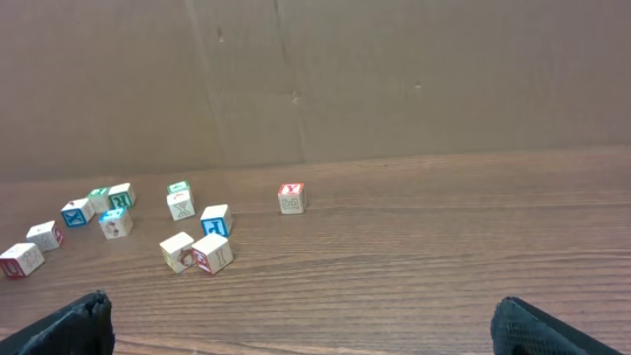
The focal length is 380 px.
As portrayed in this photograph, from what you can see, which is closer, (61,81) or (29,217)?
(29,217)

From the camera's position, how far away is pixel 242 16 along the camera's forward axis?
0.57 m

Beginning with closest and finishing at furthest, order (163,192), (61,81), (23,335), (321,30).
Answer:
(23,335)
(321,30)
(163,192)
(61,81)

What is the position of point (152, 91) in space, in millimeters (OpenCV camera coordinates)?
(-288, -152, 666)

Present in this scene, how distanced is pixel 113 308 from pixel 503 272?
1.283 ft

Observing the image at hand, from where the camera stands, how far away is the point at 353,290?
36.6 cm

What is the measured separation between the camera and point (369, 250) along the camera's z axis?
0.42 m

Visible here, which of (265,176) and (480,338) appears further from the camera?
(265,176)

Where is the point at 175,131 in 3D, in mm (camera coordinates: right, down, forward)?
(-256, -85, 691)

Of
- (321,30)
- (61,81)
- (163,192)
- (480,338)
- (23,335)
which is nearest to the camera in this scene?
(23,335)

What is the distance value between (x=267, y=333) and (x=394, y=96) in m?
0.40

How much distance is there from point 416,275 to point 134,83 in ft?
1.89

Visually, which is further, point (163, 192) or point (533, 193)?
point (163, 192)

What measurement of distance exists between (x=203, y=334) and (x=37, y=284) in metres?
0.26

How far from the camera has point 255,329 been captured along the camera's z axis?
0.34 metres

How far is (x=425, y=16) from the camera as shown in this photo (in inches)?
20.67

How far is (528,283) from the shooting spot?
33.9cm

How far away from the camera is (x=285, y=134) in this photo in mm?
647

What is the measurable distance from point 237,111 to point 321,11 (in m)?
0.21

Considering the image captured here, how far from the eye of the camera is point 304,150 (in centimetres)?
65.3

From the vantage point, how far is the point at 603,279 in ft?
1.08

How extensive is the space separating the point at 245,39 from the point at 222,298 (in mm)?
395

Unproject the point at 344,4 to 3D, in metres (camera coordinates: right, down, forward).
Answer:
(0.041, -0.247, 0.537)
